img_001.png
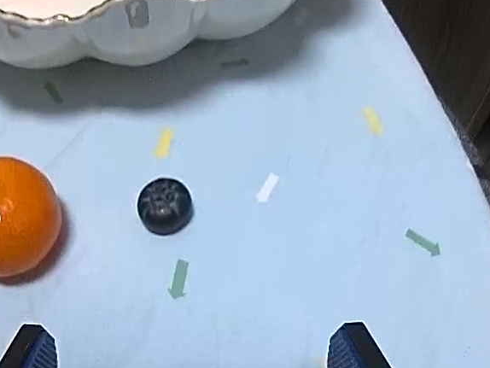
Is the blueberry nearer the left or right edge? left
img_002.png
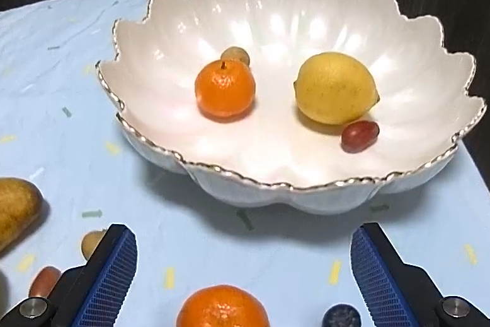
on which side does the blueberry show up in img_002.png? right
